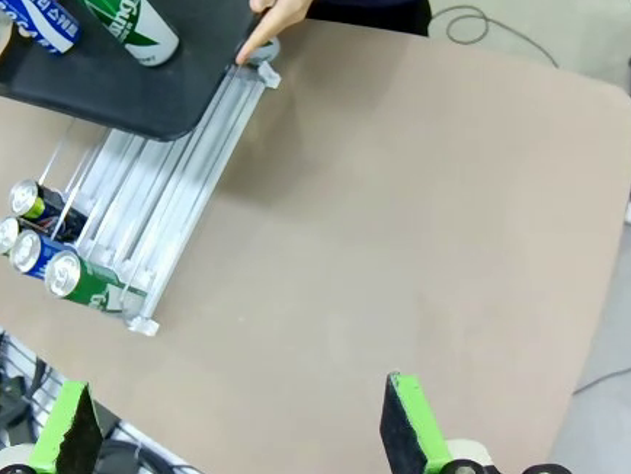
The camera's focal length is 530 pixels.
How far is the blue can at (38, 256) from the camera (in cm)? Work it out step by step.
Actual span ≈ 5.0 cm
Edges: (30, 275), (47, 236)
Span in pixels = √((47 - 30)² + (275 - 236)²) = 43 px
Depth = focal length · actual span / span in pixels = 530 · 5.0 / 43 = 61.6 cm
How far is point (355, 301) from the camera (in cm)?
56.1
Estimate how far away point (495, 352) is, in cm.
48.6
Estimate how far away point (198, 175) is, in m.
0.687
